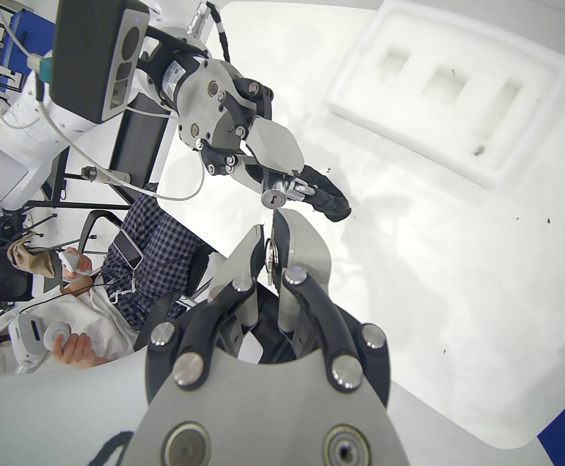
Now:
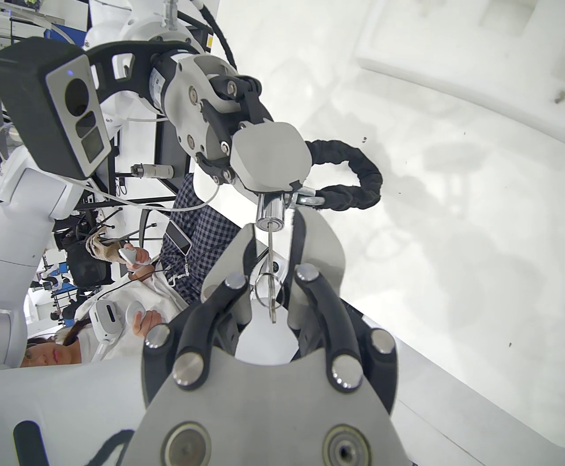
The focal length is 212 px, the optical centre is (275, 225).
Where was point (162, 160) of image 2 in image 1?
[118, 166]
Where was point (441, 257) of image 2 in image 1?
[387, 274]
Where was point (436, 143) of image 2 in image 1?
[385, 179]
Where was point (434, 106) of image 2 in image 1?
[384, 150]
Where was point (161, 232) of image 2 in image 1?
[104, 244]
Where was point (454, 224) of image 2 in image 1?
[398, 246]
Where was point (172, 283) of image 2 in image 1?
[114, 300]
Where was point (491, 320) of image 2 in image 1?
[428, 329]
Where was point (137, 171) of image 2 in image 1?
[89, 174]
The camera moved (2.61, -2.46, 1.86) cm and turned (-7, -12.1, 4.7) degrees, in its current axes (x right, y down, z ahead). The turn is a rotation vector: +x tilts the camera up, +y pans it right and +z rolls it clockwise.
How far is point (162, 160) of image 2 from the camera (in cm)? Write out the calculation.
Same point in image 1: (118, 166)
Lens distortion: small
Without the rotation = (118, 166) rotated by (7, 12.1, -4.7) degrees = (170, 157)
Parallax in x = 170 - 162 = 8 px, too small to triangulate
Depth: about 123.3 cm
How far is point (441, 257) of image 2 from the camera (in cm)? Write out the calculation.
Same point in image 1: (387, 274)
Lens distortion: too large to triangulate
Depth: about 31.5 cm
